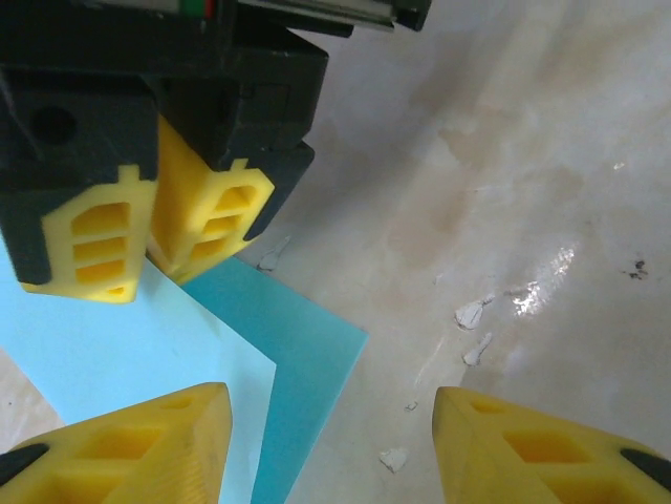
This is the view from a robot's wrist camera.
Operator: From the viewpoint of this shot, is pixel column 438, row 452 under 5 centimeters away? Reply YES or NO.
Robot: NO
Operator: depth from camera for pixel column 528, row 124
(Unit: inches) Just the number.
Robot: 4.9
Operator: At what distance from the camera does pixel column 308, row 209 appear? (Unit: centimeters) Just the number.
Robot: 15.1
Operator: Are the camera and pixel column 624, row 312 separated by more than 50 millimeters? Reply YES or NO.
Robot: YES
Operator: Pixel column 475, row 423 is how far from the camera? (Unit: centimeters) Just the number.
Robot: 7.3
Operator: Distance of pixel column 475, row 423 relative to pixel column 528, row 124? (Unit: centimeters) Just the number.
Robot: 9.4
